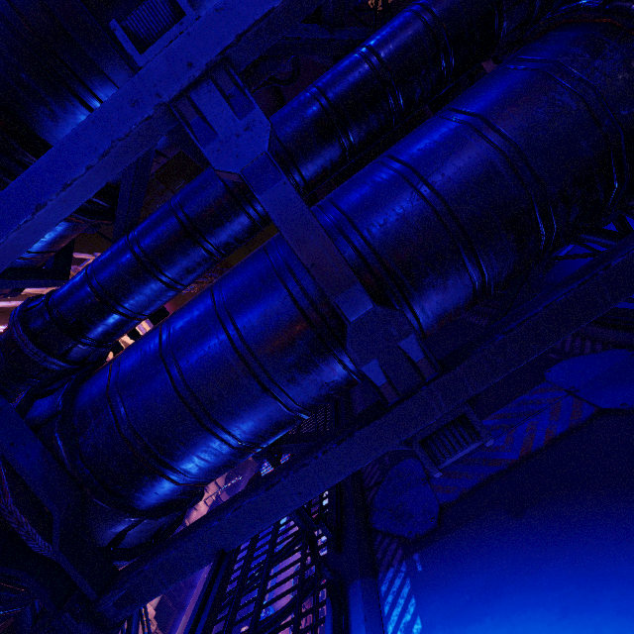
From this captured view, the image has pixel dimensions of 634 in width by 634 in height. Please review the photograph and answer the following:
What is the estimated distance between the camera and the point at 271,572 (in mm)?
23531

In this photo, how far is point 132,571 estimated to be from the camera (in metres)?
2.00

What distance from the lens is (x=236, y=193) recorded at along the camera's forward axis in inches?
103

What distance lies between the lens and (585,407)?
2906 mm

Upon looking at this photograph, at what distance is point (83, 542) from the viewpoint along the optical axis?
2080 mm

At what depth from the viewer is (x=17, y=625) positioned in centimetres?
328

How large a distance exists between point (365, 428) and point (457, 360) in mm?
628

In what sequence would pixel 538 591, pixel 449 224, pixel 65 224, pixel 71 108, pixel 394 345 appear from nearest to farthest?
pixel 394 345
pixel 449 224
pixel 538 591
pixel 71 108
pixel 65 224

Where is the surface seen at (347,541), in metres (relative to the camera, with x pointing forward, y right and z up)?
(3.14, 0.30, -2.23)

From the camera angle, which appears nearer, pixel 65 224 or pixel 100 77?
pixel 100 77

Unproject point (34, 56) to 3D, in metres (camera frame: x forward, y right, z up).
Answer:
(1.92, -1.71, 1.58)

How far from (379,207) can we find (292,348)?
1024mm

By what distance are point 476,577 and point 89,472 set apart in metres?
2.82

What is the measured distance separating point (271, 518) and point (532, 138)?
2.63 m

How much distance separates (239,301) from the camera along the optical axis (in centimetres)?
208

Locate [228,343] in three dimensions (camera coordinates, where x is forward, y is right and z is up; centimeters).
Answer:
(204, -57, -17)

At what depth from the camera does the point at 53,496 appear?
193cm

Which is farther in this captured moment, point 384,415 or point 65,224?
point 65,224

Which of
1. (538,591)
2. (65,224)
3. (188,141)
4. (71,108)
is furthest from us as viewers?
(65,224)

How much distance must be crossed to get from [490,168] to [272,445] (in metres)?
2.84

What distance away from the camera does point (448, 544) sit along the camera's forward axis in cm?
262

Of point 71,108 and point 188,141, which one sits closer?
point 71,108

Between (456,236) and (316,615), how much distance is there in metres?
2.73
